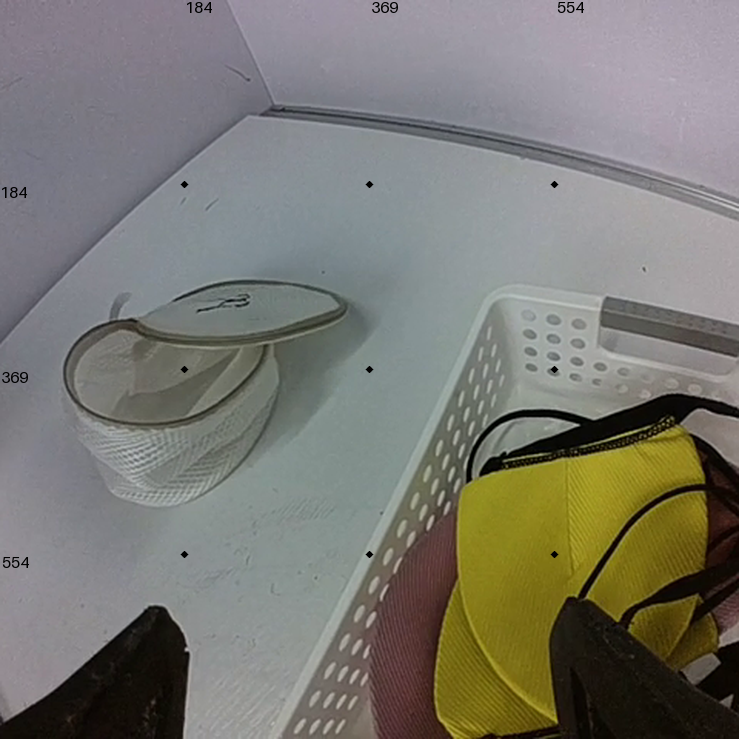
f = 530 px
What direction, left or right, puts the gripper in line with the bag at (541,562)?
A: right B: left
A
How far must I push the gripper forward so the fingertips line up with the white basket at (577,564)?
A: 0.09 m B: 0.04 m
A
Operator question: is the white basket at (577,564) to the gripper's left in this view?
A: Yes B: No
B
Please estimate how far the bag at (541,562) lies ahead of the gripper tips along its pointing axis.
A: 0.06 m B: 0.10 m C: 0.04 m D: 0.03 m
B
